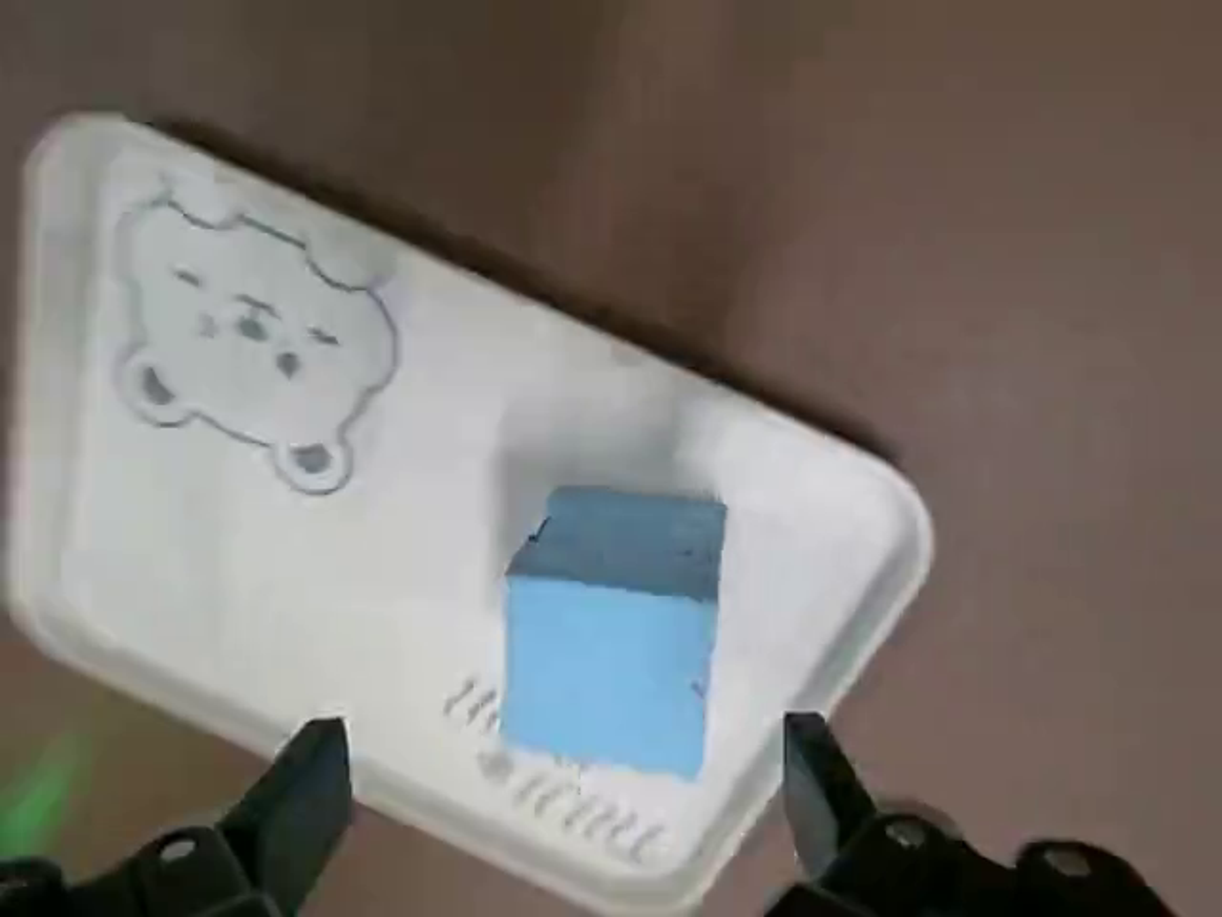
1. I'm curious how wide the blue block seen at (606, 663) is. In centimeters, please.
Approx. 5.9 cm
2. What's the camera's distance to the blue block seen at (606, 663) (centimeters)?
Approx. 21.0 cm
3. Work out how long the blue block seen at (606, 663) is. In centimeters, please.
Approx. 8.8 cm
